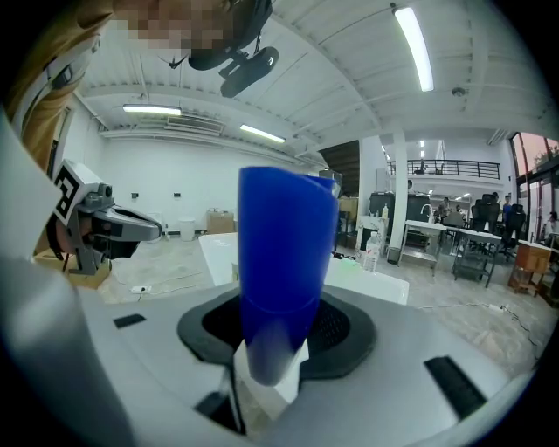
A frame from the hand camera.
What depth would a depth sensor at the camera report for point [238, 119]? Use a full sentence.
The camera depth at point [238, 119] is 2.59 meters.
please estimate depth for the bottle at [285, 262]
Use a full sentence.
From where the picture was taken, the bottle at [285, 262] is about 0.06 meters away.
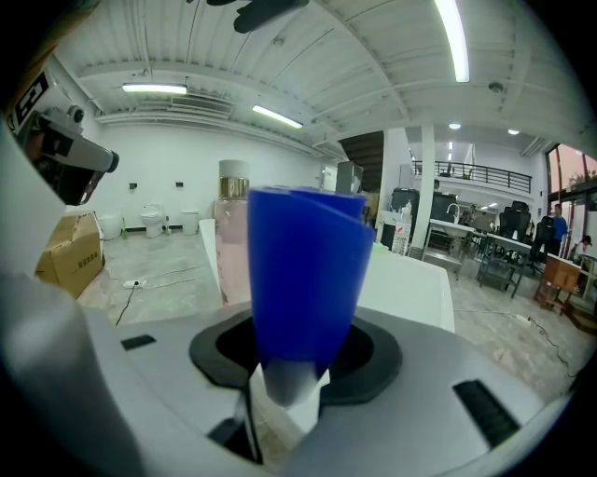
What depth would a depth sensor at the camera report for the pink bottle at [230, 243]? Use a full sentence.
The camera depth at the pink bottle at [230, 243] is 0.15 meters.
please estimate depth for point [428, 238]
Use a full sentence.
From where the picture was taken, point [428, 238] is about 1.78 meters away.
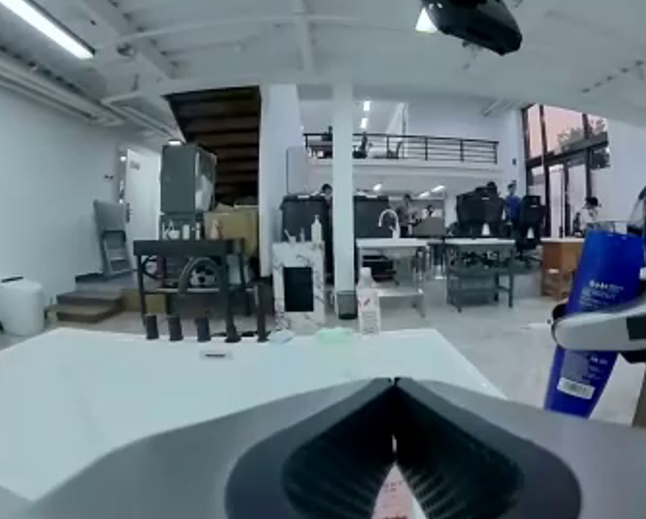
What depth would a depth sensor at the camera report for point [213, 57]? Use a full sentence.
The camera depth at point [213, 57] is 2.85 meters.
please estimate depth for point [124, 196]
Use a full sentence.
From where the picture was taken, point [124, 196] is about 4.36 meters away.
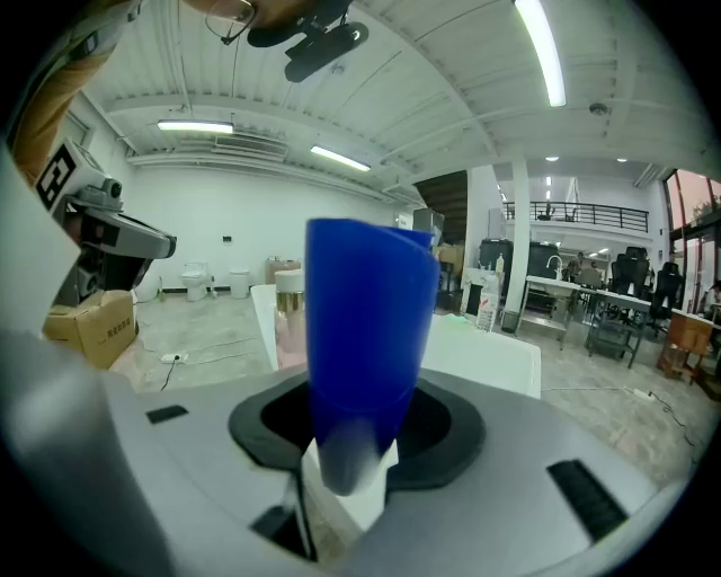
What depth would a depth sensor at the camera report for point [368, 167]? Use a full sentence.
The camera depth at point [368, 167] is 2.80 meters.
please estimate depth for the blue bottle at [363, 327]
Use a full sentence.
From where the picture was taken, the blue bottle at [363, 327] is about 0.05 meters away.
